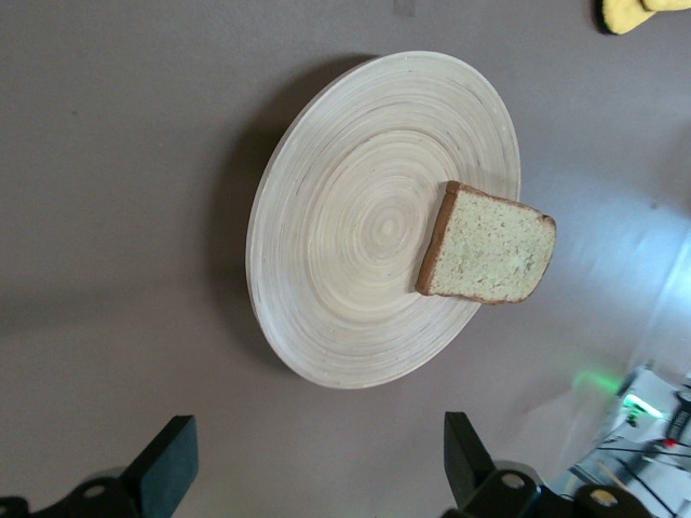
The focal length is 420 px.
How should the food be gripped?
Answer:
Gently, without squashing it.
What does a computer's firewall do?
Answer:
It filters network traffic to block unwanted connections.
Report the depth value at pixel (93,113). Report lengths in centimeters.
Answer:
Roughly 24.1 cm from the viewpoint.
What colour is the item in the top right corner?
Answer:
It is yellow with a bit of black.
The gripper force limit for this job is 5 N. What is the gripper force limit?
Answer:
The gripper force limit is 5 N.
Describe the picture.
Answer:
A slice of bread rests on the edge of a round, pale plate with a swirled pattern, with black gripper jaws at the bottom of the view.
